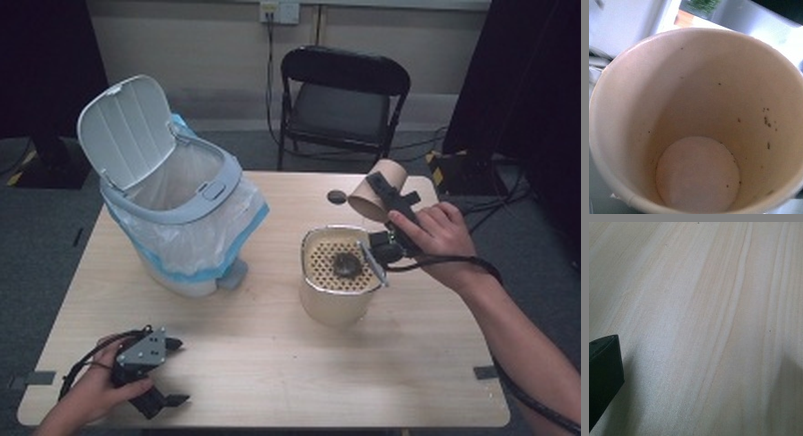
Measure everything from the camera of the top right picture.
Comparing the spot at x=661, y=104 and the spot at x=597, y=119, the smaller distance from the camera belongs to the spot at x=597, y=119.
Given the spot at x=617, y=42 and the spot at x=645, y=102, the farther one from the lens is the spot at x=617, y=42.
Seen from the camera, the spot at x=708, y=80 lies at a depth of 114 millimeters.
The depth of the spot at x=626, y=129 is 89 millimeters.
Looking through the camera, the spot at x=600, y=164 is about 57 millimeters away.
The straight-line distance between the spot at x=626, y=129 and the spot at x=645, y=102 is 19 millimeters.
